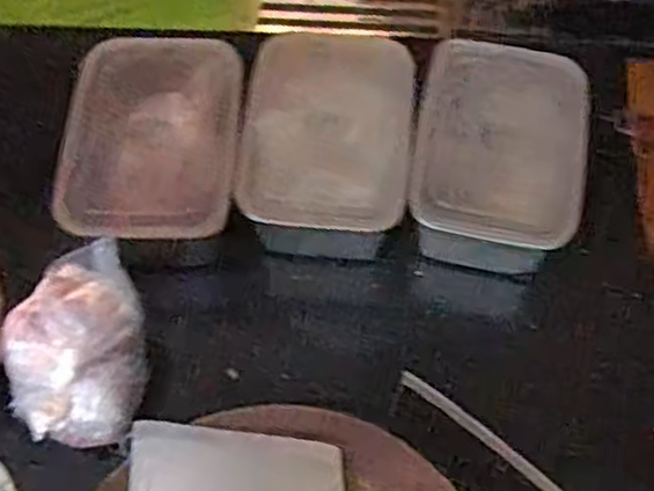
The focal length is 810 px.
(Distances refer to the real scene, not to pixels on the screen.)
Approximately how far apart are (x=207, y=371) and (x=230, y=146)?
0.20 m

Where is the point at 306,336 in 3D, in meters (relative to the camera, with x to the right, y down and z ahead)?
(-0.018, 0.080, 0.711)

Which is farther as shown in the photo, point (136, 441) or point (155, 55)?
point (155, 55)

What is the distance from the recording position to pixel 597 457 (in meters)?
0.67

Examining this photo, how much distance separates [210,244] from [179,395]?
13.0 centimetres

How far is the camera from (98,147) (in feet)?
2.28

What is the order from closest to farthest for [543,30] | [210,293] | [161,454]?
[161,454], [210,293], [543,30]

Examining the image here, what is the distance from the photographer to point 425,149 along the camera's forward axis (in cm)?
71.4

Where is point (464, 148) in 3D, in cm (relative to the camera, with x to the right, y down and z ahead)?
(12.4, -8.7, 72.3)

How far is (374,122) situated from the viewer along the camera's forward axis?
0.73 meters

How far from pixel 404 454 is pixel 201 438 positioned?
15.8cm

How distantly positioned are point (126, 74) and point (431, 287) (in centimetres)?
33.1

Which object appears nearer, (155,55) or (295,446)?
(295,446)

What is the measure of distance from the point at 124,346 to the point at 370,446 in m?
0.21

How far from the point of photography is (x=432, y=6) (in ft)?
6.28

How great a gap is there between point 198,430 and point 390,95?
1.096 ft

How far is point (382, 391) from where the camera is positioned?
0.70m

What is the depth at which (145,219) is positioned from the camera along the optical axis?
0.68m

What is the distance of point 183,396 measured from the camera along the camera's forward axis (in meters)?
0.69

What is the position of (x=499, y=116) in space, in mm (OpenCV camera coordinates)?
(159, -119, 736)

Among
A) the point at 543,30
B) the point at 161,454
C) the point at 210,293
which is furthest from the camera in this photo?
the point at 543,30

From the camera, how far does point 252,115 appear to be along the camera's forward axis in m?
0.73

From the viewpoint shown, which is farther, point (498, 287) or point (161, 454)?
point (498, 287)
